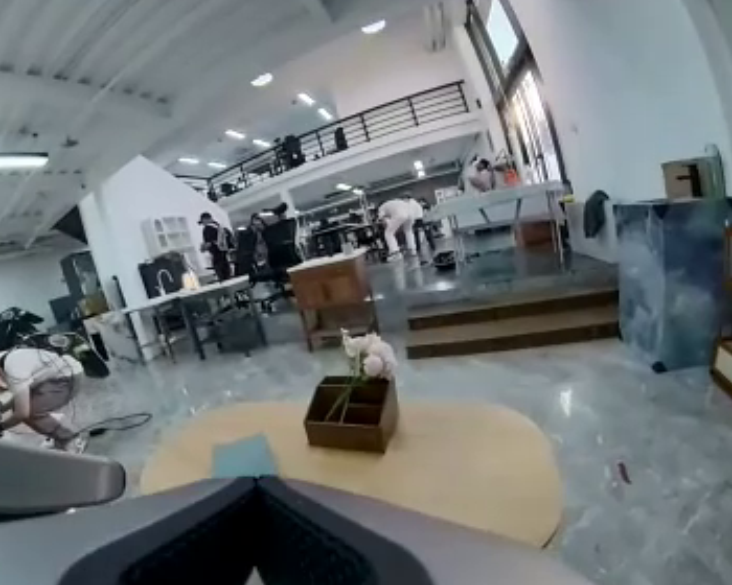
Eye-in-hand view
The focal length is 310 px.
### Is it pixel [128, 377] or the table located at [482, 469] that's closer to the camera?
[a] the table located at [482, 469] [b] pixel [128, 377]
[a] the table located at [482, 469]

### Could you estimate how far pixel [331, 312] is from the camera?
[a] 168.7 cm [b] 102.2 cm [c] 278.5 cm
[c] 278.5 cm

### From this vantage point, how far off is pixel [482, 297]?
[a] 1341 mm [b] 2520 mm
[b] 2520 mm

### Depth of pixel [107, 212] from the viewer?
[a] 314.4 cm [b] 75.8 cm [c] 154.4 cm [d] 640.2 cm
[a] 314.4 cm

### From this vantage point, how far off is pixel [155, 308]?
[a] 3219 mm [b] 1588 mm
[a] 3219 mm

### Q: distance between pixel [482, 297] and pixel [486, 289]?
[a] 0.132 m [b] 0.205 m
[b] 0.205 m

